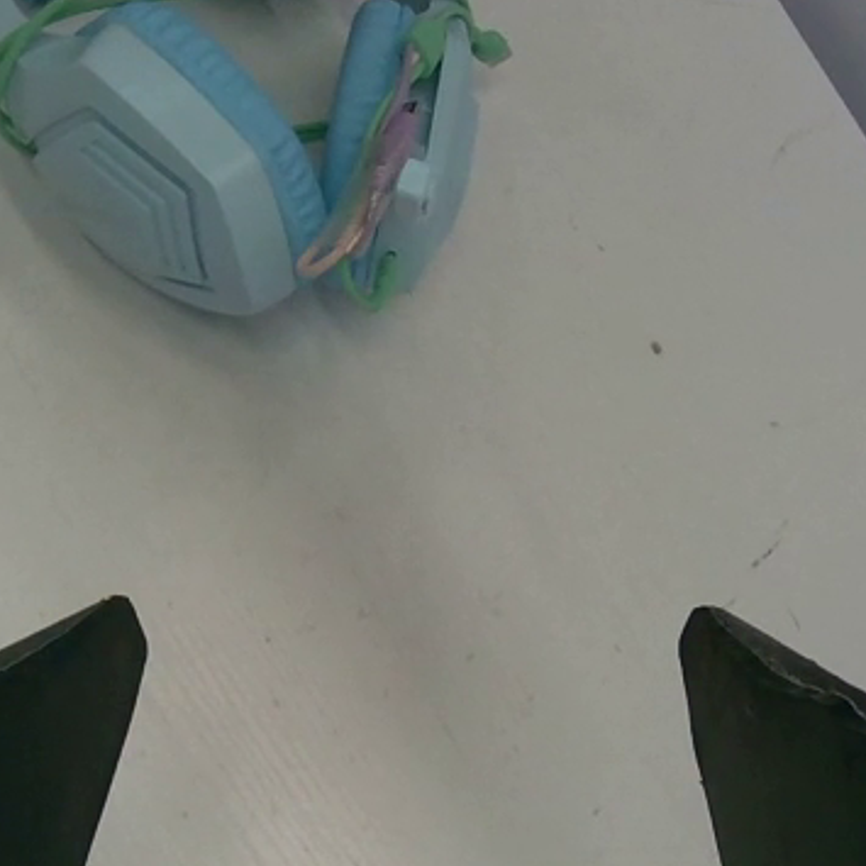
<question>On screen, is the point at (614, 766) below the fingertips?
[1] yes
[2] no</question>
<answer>[1]</answer>
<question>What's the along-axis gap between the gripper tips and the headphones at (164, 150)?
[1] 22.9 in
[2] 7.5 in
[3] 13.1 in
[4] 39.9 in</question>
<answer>[2]</answer>
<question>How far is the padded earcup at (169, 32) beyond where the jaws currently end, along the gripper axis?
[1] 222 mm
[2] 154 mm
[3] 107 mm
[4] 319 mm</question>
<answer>[1]</answer>
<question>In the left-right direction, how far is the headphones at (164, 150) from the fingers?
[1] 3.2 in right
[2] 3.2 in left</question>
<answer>[2]</answer>
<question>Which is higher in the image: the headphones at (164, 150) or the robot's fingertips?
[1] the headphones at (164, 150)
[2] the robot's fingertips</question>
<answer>[1]</answer>
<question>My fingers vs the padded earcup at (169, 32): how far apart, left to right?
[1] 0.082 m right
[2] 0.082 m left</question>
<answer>[2]</answer>
